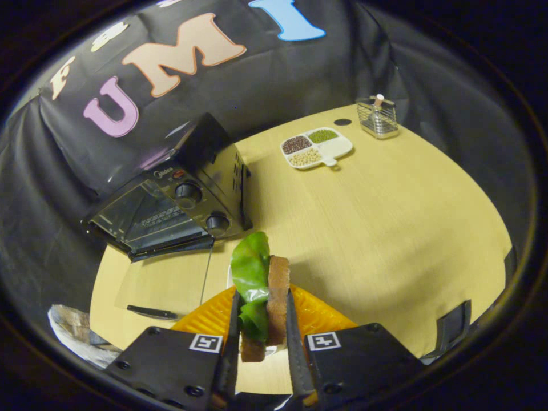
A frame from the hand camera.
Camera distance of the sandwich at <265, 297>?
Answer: 11.2 cm
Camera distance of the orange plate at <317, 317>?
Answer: 8.7 cm
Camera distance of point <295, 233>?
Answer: 30.3 cm
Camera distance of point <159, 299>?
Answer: 28.8 cm
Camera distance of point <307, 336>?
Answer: 6.4 cm
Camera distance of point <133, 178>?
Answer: 20.5 cm
